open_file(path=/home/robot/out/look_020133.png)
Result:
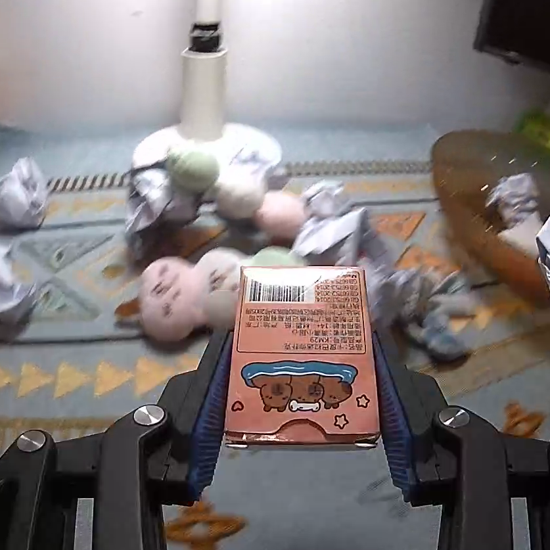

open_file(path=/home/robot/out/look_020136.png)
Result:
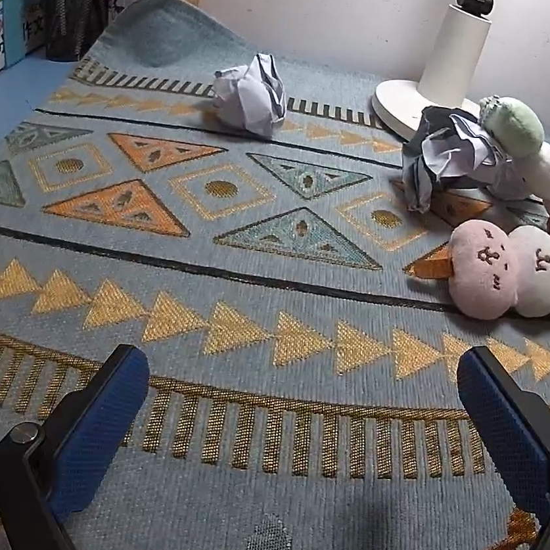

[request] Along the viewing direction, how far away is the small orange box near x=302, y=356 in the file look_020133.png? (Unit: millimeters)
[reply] Maybe 103 mm.
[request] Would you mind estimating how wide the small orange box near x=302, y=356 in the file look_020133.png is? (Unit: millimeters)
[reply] About 38 mm, judging by the image.
